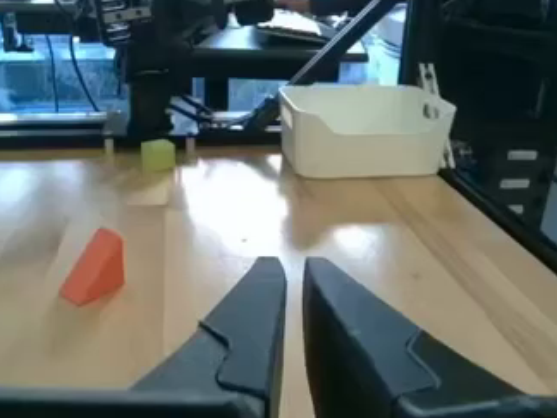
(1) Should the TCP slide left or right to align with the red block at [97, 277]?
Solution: left
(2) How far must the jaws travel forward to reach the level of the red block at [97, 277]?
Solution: roughly 27.5 cm
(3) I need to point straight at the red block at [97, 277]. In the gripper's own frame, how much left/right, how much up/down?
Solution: 12.1 cm left; 15.3 cm down
